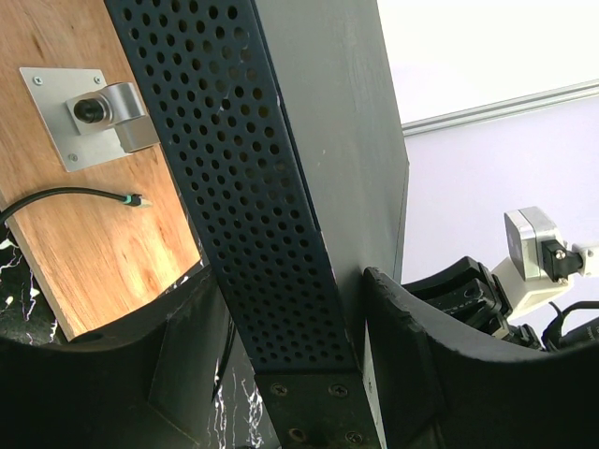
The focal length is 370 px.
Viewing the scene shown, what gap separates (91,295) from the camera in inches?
14.45

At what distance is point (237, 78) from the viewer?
95 mm

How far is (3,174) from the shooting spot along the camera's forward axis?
0.305 m

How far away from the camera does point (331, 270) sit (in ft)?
0.366

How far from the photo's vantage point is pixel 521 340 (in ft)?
0.873

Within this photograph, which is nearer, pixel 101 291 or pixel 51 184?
pixel 51 184

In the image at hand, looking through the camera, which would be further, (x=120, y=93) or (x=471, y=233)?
(x=471, y=233)

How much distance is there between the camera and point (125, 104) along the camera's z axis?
0.355 m

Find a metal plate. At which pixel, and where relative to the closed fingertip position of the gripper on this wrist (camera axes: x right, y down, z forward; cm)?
(56,103), offset (-24.1, -14.3, 20.9)

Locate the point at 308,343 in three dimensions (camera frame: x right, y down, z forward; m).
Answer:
(0.003, 0.040, 0.125)

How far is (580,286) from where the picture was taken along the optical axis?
772 mm

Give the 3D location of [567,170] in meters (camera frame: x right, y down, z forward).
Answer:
(0.640, -0.137, 0.866)

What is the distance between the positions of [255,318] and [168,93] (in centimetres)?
7.7

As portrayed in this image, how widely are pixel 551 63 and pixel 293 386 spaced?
1032mm

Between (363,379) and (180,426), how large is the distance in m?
0.065

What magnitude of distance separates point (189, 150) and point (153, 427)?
73mm

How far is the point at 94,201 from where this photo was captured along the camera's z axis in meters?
0.385

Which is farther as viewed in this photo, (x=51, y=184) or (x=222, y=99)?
(x=51, y=184)
